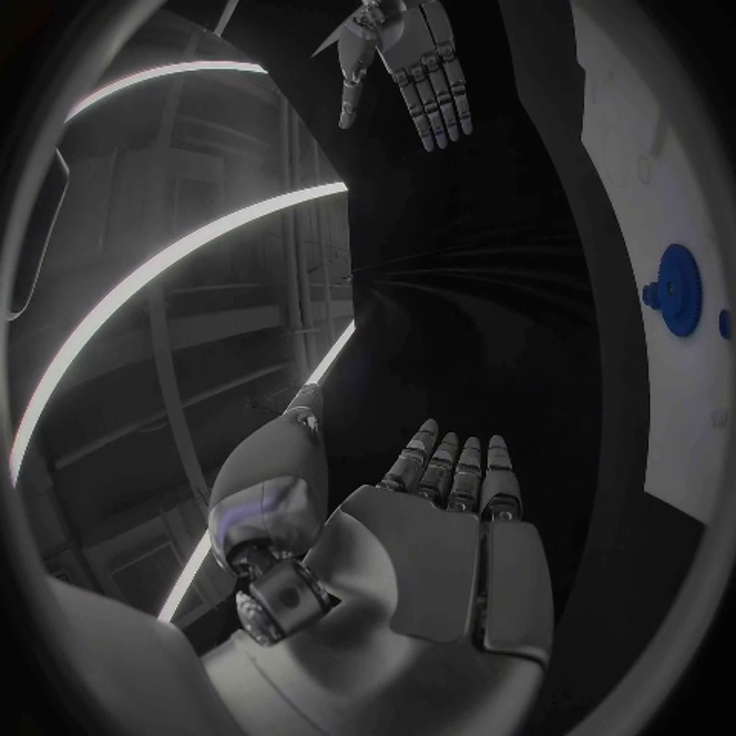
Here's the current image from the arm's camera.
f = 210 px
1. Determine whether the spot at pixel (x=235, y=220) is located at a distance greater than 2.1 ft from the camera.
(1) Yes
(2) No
(1) Yes
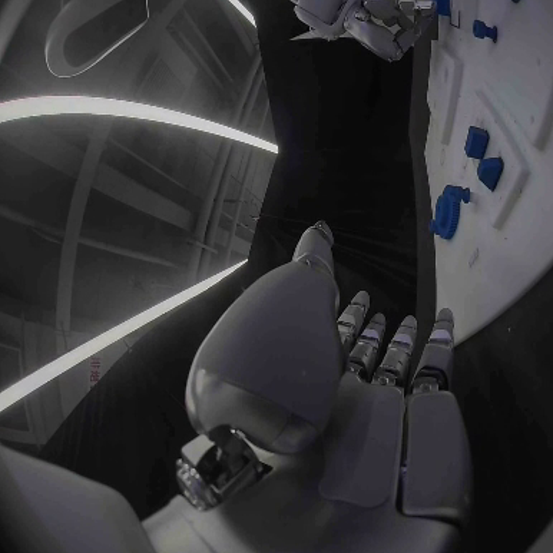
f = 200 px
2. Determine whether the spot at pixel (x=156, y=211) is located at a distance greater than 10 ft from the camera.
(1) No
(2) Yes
(1) No
